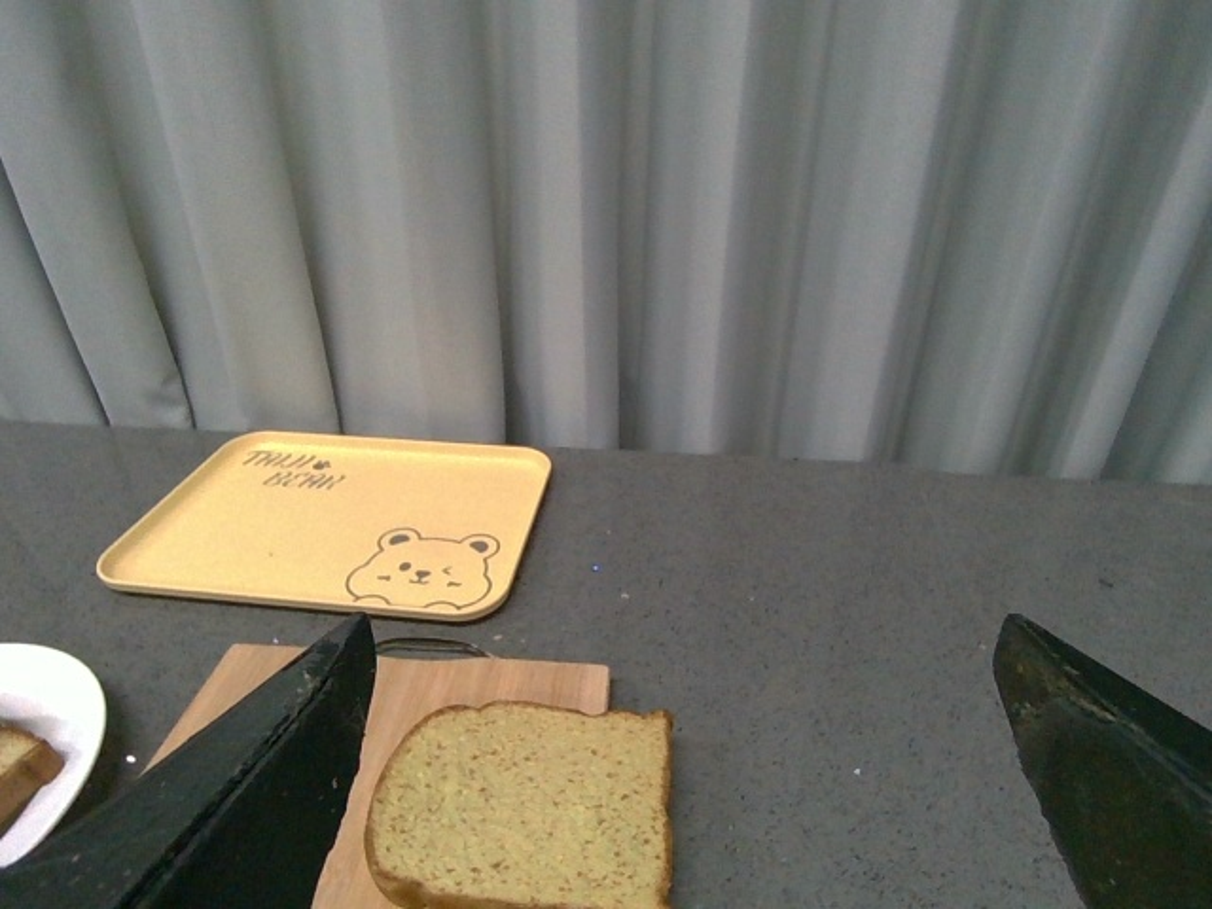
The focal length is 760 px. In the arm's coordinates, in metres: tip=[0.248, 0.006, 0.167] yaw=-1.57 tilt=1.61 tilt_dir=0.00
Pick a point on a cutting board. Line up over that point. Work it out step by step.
Cutting board: pixel (493, 678)
Spot straight below the gripper: below the image
Gap right in the image ≈ -0.082 m
Gap up in the image ≈ 0.263 m
Image right, in the arm's axes = (cos(yaw), sin(yaw)) = (cos(-1.57), sin(-1.57)) = (0.001, -1.000)
Image up, in the arm's axes = (-sin(yaw), cos(yaw)) = (1.000, 0.001)
Move = gap right × image right + gap up × image up = -0.082 × (0.001, -1.000) + 0.263 × (1.000, 0.001) = (0.263, 0.082) m
New position = tip + move = (0.248, 0.006) + (0.263, 0.082) = (0.511, 0.088) m
Distance to move = √(0.263² + 0.082²) = 0.275 m
Lined up to begin with (within 0.02 m)? 0.275 ≥ 0.02, so no
